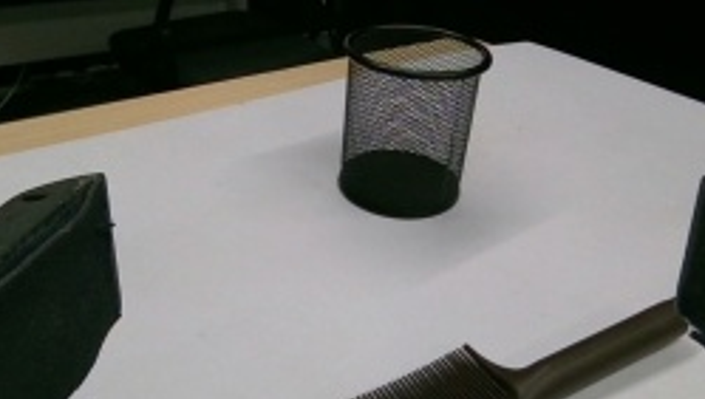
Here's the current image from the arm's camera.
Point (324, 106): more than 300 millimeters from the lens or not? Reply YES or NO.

YES

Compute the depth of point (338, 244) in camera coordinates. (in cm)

36.4

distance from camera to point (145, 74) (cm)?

121.6

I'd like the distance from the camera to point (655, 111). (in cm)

58.0

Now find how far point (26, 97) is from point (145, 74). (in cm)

103.4

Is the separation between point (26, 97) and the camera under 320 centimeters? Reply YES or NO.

YES

